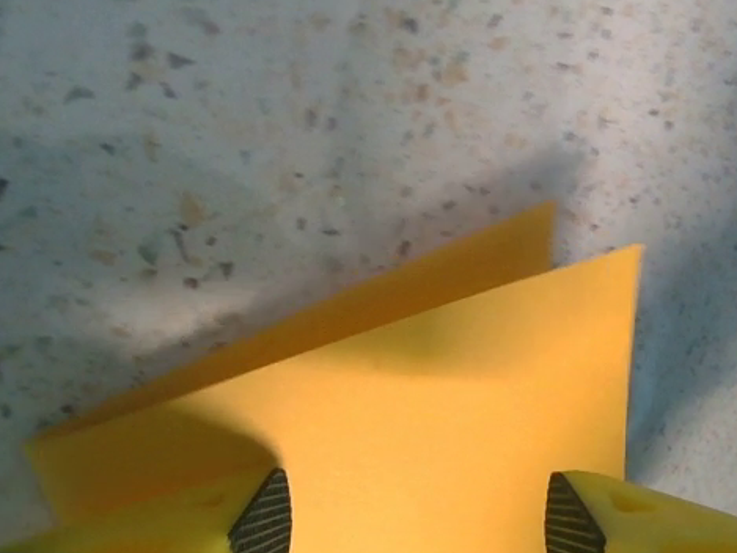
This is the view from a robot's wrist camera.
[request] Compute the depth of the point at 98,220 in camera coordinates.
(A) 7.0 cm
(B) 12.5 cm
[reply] (A)
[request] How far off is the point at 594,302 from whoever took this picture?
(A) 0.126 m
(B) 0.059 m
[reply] (A)
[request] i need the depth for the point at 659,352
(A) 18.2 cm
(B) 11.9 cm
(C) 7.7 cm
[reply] (A)
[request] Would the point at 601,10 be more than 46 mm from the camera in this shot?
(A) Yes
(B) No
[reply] (A)
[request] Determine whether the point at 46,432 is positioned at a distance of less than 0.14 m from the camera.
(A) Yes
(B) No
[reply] (A)
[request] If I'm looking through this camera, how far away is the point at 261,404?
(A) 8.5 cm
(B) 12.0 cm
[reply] (A)
